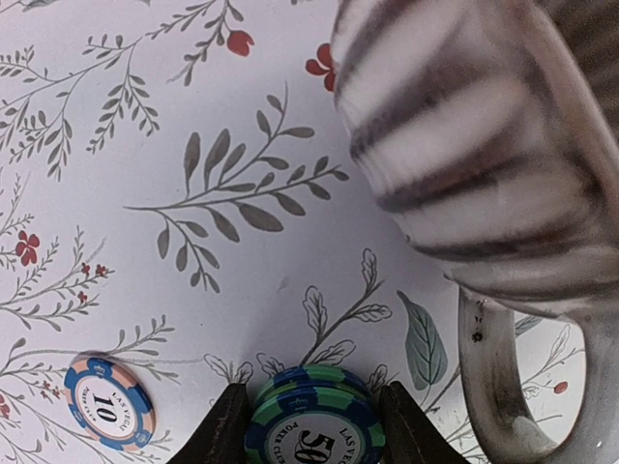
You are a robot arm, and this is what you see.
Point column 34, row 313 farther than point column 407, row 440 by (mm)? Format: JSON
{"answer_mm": 28}
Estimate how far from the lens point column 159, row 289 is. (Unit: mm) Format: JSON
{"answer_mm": 93}
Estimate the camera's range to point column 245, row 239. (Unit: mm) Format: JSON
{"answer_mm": 93}
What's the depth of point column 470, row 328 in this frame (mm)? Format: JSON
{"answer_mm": 70}
